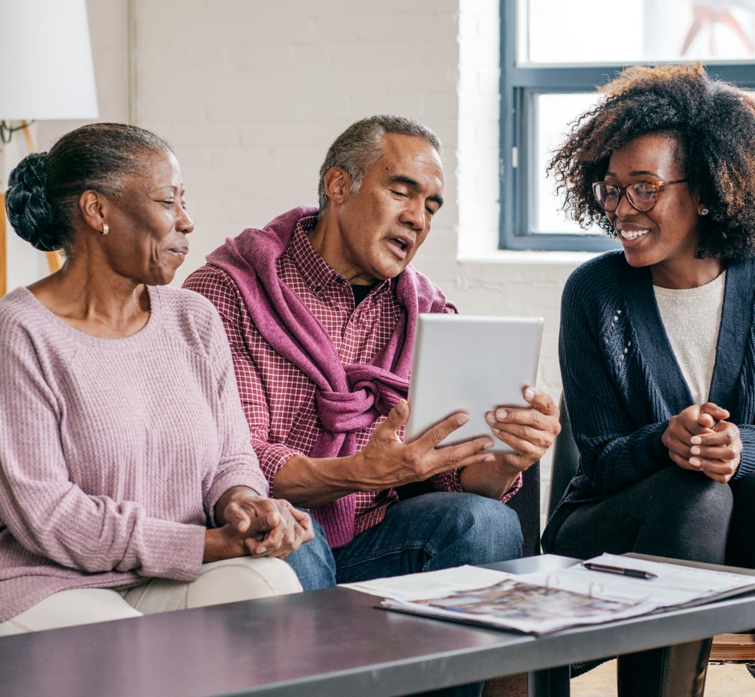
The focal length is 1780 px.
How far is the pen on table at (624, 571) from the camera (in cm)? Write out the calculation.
Edges: (582, 564), (656, 577)
True size ≈ 10.0 cm
Size in the image = sqrt((656 - 582)^2 + (577 - 564)^2) = 75 px
Depth = focal length * true size / size in the image = 1780 * 10.0 / 75 = 237.3 cm
